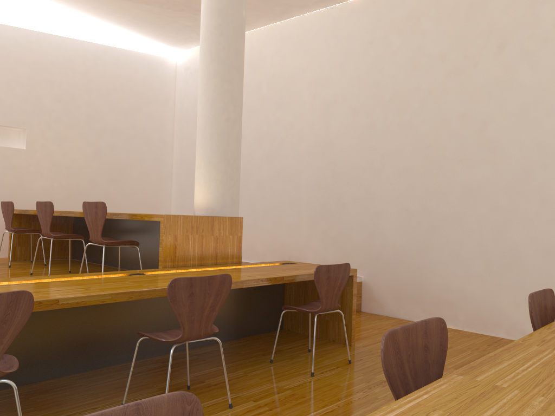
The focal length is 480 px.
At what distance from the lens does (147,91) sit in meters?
7.43

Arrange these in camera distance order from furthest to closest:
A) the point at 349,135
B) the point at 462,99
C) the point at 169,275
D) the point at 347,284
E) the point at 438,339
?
1. the point at 349,135
2. the point at 462,99
3. the point at 347,284
4. the point at 169,275
5. the point at 438,339

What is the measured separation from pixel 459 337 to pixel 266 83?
394cm

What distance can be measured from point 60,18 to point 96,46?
559 millimetres

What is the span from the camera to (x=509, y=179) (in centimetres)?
422

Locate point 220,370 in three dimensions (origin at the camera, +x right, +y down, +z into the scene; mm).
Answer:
(-361, 1039, 3067)

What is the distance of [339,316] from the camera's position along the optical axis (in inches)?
152

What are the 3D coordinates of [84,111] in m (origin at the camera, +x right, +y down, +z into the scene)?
(-2.70, -1.34, 6.71)

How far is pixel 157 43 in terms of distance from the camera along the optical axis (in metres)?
7.38

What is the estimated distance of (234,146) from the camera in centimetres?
445

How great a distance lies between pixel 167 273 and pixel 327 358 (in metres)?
1.28

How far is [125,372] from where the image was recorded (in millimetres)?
2964

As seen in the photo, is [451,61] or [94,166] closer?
[451,61]

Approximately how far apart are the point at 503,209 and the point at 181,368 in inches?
119

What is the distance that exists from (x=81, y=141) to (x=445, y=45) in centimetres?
485

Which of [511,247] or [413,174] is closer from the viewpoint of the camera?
[511,247]

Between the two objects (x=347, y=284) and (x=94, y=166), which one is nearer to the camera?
(x=347, y=284)

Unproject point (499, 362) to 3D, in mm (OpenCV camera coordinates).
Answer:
(625, 434, 1354)

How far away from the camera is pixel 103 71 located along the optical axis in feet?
22.7

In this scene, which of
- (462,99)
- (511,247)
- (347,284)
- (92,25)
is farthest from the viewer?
(92,25)

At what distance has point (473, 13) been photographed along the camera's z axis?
4.50 meters

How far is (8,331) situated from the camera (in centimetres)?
172

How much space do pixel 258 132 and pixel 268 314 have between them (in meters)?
3.02
